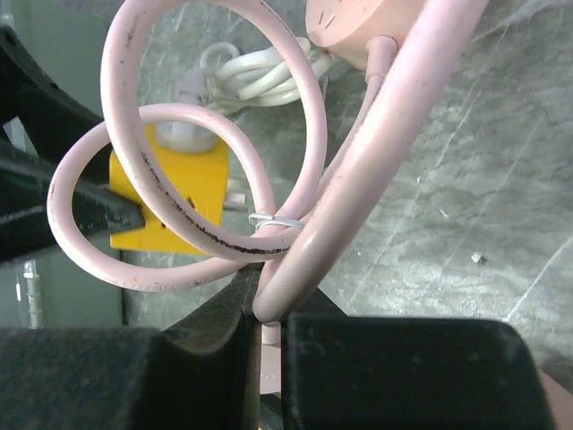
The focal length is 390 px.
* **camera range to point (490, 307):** 204 mm
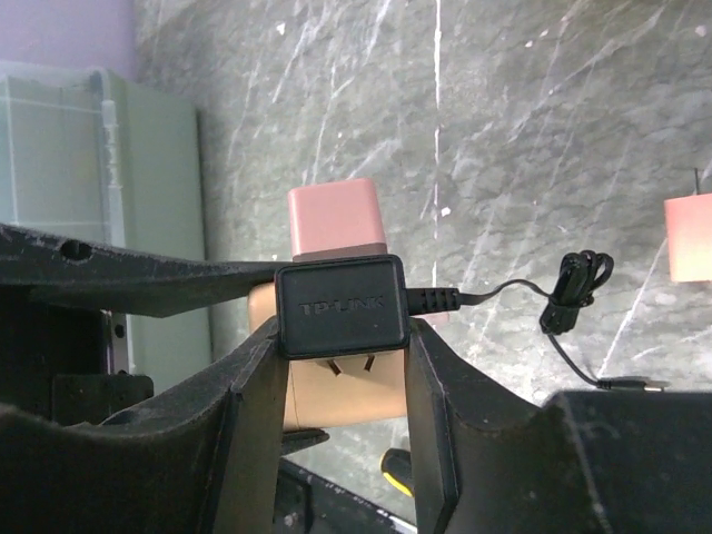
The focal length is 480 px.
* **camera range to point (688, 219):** 230 mm
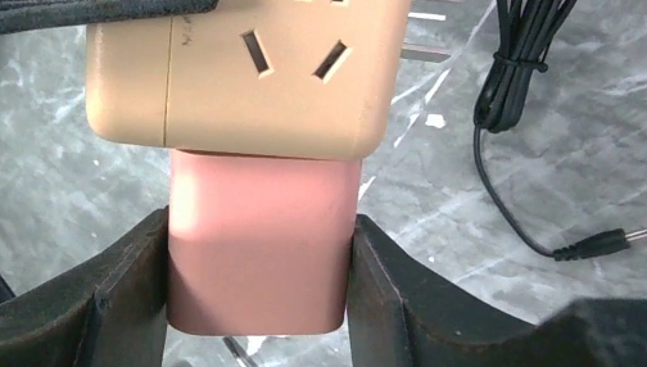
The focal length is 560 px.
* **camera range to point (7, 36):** 372 mm
